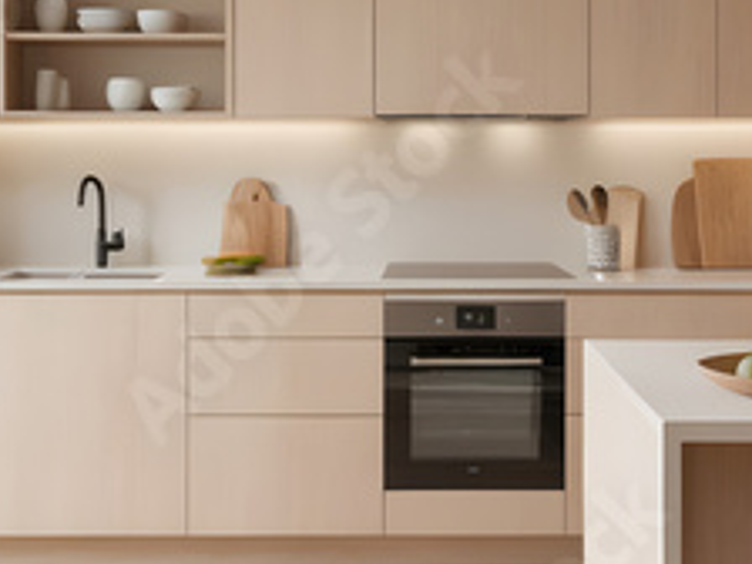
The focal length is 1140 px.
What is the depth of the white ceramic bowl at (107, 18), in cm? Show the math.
Edge pixels: (75, 19), (132, 19)
True size ~ 19.1 cm
Size in the image = 132 - 75 = 57 px
Depth = focal length * true size / size in the image = 1140 * 19.1 / 57 = 382.0 cm
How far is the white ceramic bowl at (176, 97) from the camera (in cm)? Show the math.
Edge pixels: (149, 99), (198, 99)
True size ~ 16.2 cm
Size in the image = 198 - 149 = 49 px
Depth = focal length * true size / size in the image = 1140 * 16.2 / 49 = 376.9 cm
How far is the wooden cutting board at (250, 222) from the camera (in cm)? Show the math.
Edge pixels: (263, 179), (263, 266)
True size ~ 31.0 cm
Size in the image = 266 - 179 = 87 px
Depth = focal length * true size / size in the image = 1140 * 31.0 / 87 = 406.2 cm
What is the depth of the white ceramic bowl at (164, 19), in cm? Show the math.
Edge pixels: (135, 19), (186, 19)
True size ~ 16.9 cm
Size in the image = 186 - 135 = 51 px
Depth = focal length * true size / size in the image = 1140 * 16.9 / 51 = 377.8 cm
